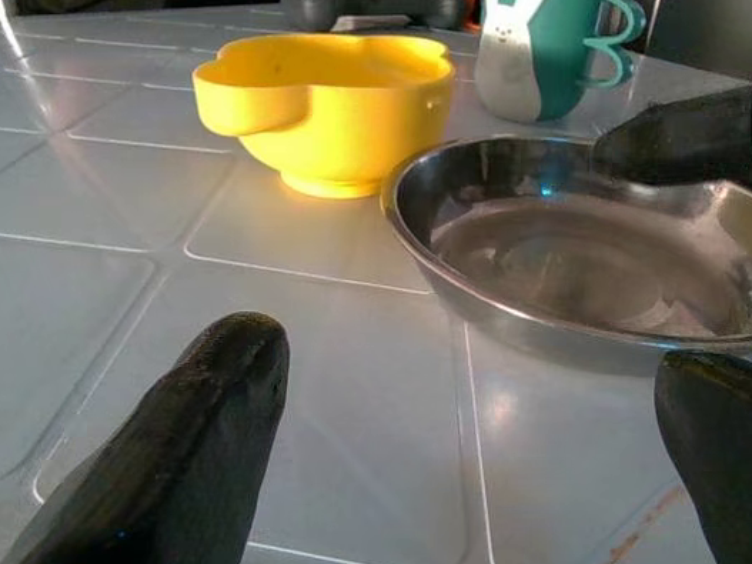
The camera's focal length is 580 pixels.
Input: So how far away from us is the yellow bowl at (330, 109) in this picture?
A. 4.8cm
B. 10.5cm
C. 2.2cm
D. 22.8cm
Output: D
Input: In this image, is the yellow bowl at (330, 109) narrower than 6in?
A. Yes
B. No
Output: A
